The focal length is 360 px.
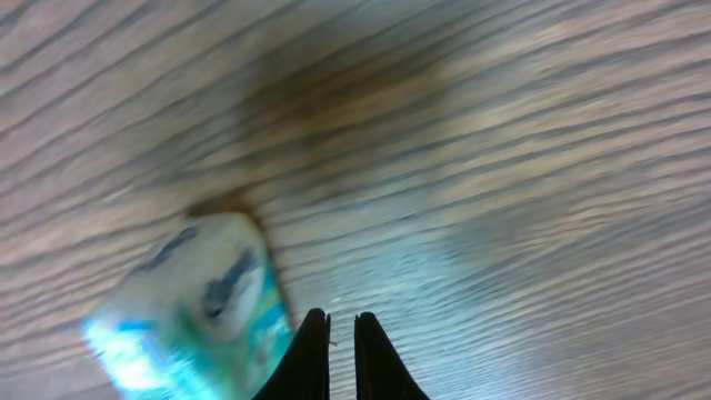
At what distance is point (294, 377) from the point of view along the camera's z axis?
61mm

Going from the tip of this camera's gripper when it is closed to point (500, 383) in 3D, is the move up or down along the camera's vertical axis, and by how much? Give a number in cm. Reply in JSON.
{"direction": "down", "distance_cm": 4.6}

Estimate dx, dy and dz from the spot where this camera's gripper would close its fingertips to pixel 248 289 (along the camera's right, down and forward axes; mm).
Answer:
(-33, -6, 18)

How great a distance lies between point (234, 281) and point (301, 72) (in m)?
0.07

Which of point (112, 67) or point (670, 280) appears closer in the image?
point (112, 67)

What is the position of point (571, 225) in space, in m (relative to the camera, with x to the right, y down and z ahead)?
(0.077, 0.009, 0.125)

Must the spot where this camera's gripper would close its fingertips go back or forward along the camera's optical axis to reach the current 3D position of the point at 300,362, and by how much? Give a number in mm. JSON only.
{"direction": "back", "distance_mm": 29}

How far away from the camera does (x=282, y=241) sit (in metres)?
0.13

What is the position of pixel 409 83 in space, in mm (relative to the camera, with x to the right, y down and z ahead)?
(17, -34, 107)

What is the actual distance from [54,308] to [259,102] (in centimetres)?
11.8

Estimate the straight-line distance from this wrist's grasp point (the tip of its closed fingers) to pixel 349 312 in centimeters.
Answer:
4.6

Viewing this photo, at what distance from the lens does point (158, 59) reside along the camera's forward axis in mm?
104

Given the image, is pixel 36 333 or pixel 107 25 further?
pixel 36 333

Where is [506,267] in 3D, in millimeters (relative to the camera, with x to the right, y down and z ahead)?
(56, 25, 132)

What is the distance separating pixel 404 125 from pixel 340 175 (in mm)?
26

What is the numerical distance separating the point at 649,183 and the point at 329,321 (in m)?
0.12

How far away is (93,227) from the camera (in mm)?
126

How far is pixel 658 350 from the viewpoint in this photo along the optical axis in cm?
14.8

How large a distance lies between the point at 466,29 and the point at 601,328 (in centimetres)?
12.8

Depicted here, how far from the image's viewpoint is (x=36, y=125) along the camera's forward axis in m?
0.11

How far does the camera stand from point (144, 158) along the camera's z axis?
0.380ft

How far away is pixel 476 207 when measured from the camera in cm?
12.2

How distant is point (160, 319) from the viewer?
80mm

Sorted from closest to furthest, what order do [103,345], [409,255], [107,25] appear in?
[103,345]
[107,25]
[409,255]

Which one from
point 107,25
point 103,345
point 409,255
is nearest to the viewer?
point 103,345

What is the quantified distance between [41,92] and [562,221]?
173 mm
